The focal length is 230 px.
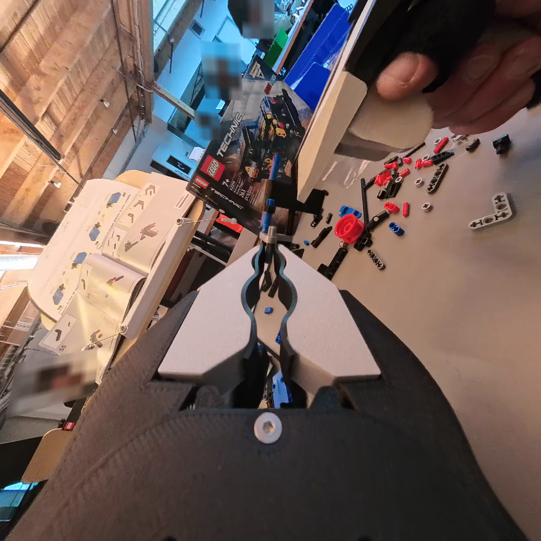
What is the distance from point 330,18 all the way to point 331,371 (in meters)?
0.713

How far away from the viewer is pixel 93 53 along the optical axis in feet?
13.176

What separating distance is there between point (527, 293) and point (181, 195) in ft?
1.439

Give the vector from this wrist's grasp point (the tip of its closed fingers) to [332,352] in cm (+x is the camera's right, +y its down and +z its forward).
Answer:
(1.9, 4.1, -8.2)

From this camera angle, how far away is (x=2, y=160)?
3198 mm

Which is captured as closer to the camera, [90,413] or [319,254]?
[90,413]

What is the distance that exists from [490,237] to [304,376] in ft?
0.593

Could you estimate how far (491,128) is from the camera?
0.140 meters

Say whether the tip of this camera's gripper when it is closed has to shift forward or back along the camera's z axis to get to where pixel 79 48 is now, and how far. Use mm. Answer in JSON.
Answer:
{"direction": "forward", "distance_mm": 3293}

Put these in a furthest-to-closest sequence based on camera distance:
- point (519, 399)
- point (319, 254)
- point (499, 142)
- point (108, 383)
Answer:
point (319, 254), point (499, 142), point (519, 399), point (108, 383)

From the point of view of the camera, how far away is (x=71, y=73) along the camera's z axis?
12.495 feet

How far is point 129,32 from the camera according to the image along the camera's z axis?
4.323m

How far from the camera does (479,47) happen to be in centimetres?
11.1

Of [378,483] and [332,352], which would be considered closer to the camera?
[378,483]

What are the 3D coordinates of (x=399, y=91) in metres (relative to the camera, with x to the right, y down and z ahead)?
(0.059, -0.082, 0.104)

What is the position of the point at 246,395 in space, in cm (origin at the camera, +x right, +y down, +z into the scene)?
(-2.9, 15.0, 27.2)

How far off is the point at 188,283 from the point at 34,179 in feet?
16.380

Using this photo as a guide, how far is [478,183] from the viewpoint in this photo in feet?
0.601

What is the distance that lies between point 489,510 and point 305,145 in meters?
0.150

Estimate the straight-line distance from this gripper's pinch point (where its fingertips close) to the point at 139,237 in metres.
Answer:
0.332

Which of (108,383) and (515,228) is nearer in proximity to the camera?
(108,383)

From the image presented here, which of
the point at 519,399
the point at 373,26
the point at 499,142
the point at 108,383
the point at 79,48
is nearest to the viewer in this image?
the point at 108,383

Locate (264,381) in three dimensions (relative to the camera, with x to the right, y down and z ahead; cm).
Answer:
(-0.8, 14.1, 28.9)

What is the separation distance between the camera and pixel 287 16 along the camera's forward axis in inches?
93.82

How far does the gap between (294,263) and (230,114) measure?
35.5 centimetres

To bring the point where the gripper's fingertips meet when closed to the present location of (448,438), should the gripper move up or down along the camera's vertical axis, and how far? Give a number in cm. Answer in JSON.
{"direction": "down", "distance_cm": 5.3}

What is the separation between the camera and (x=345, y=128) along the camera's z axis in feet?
0.387
